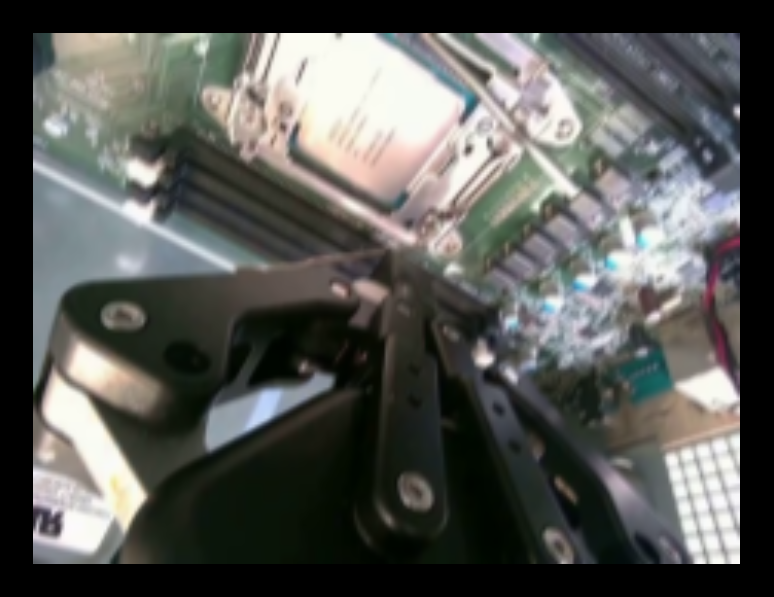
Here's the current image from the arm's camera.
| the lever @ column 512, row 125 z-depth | 124 millimetres |
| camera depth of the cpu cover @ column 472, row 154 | 132 millimetres |
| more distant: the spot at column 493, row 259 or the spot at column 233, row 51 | the spot at column 493, row 259 |
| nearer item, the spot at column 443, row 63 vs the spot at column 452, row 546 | the spot at column 452, row 546 |
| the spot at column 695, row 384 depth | 153 millimetres |
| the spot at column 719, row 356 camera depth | 149 millimetres |
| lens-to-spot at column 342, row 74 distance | 120 millimetres |
